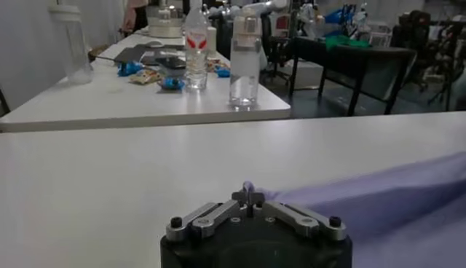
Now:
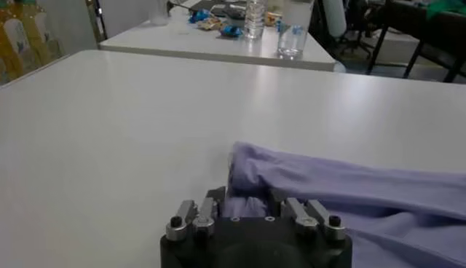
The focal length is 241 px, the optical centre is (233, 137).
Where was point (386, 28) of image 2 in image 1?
[297, 58]
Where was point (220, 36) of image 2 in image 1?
[161, 91]
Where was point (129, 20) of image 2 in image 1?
[33, 71]
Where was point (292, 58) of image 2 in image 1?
[249, 109]
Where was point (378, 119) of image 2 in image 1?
[367, 173]
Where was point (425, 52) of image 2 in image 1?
[329, 75]
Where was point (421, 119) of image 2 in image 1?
[399, 163]
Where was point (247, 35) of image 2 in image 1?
[189, 85]
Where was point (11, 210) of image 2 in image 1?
out of view
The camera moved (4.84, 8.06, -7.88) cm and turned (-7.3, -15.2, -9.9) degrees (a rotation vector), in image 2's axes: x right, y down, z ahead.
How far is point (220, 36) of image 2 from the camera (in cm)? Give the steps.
In image 1: (161, 91)
Lens distortion: small
With the camera's turn undone = (161, 91) rotated by (7.3, 15.2, 9.9) degrees = (237, 54)
Shift in y = 54 - 36 = 18 px
Pixels from centre = 54 - 137 = -83 px
Depth = (focal length × move down - pixels from centre × move ahead) / shift = (241 × 8.06 - (-83) × (-7.88)) / 18 = (1942.46 - 654.04) / 18 = 1288.42 / 18 = 71.6 cm
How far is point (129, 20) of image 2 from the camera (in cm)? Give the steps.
In image 1: (33, 71)
Lens distortion: small
With the camera's turn undone = (33, 71) rotated by (7.3, 15.2, 9.9) degrees = (131, 25)
Shift in y = 25 - 20 = 5 px, too small to triangulate
Estimated depth ≈ 212.0 cm
